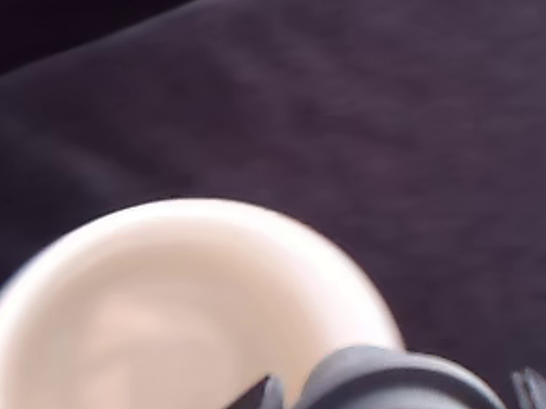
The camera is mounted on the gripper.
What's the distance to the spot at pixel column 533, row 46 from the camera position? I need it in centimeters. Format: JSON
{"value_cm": 27.3}
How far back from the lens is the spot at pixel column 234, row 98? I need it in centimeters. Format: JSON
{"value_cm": 24.7}
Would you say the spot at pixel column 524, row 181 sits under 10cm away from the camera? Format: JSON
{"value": false}
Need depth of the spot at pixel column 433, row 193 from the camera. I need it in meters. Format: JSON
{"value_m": 0.259}
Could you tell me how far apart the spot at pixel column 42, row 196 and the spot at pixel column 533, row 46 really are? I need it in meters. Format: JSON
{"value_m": 0.159}
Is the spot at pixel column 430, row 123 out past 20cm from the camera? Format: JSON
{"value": true}
